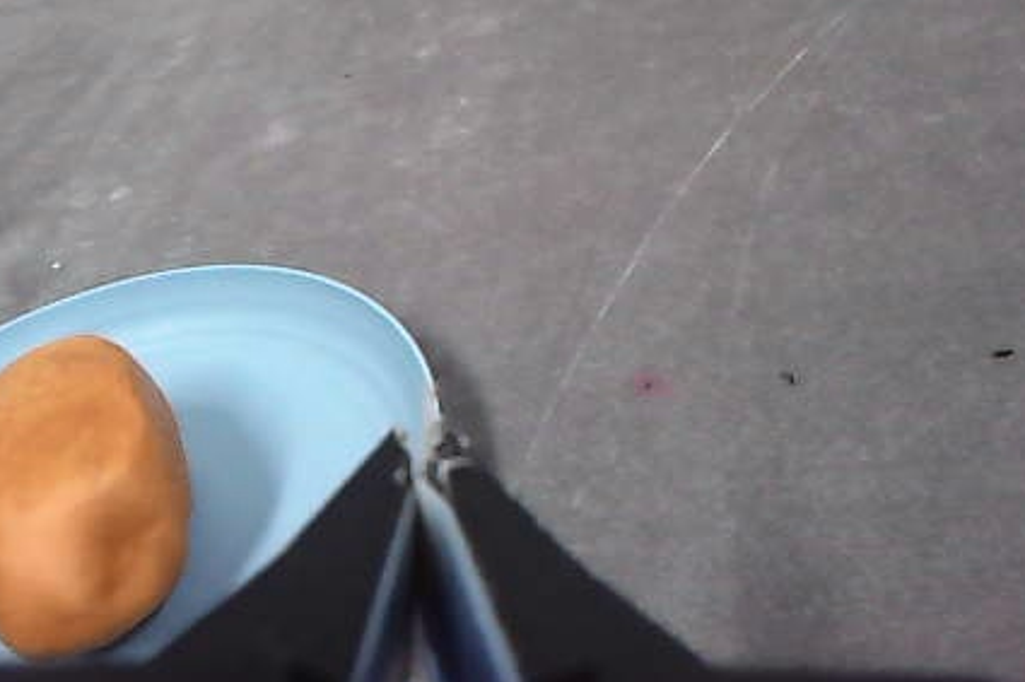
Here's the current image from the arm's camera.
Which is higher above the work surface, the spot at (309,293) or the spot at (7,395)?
the spot at (7,395)

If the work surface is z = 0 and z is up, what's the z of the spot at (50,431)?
around 5.9 centimetres

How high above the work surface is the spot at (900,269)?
around 0.0 centimetres

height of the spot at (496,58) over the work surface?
around 0.0 centimetres

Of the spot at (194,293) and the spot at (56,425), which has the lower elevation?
the spot at (194,293)

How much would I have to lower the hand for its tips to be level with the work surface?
around 11.8 centimetres

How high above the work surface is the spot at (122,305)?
around 2.0 centimetres

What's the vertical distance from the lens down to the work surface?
around 21.2 centimetres

